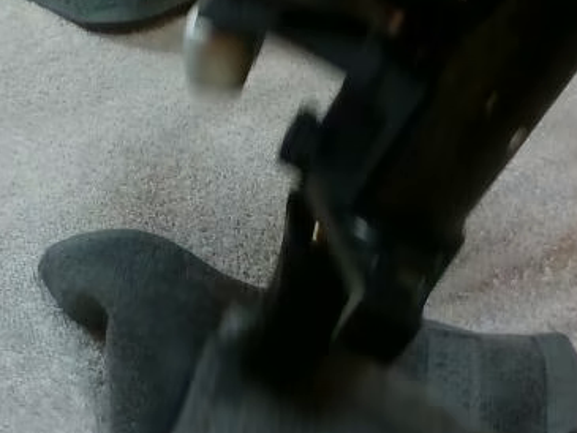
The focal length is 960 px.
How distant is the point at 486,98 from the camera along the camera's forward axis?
0.924 ft

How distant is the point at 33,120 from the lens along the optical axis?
0.530 meters

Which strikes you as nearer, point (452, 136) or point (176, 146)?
point (452, 136)

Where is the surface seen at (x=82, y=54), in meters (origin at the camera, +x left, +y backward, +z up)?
(0.121, -0.569, 0.095)

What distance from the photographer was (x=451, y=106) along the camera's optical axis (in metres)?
0.283

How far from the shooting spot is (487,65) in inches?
10.88

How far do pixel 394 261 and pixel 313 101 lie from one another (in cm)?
28.2

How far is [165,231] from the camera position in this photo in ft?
1.606

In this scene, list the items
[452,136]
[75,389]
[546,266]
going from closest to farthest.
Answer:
[452,136], [75,389], [546,266]

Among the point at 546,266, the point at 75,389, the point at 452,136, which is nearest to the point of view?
the point at 452,136

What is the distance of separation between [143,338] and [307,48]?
6.16 inches

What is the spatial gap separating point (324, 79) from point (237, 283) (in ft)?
0.596

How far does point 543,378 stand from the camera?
1.426 ft

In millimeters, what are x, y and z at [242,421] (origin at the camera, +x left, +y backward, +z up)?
(17, -362, -78)

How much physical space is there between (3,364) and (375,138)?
8.82 inches

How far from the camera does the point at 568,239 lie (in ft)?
1.696

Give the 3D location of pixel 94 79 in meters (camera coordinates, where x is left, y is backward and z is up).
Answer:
(0.112, -0.556, 0.079)

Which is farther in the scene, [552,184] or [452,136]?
[552,184]

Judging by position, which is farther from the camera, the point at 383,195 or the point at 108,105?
the point at 108,105

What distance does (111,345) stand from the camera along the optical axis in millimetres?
401

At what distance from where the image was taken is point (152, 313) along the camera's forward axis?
1.318 ft

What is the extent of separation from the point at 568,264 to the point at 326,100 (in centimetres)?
16.5
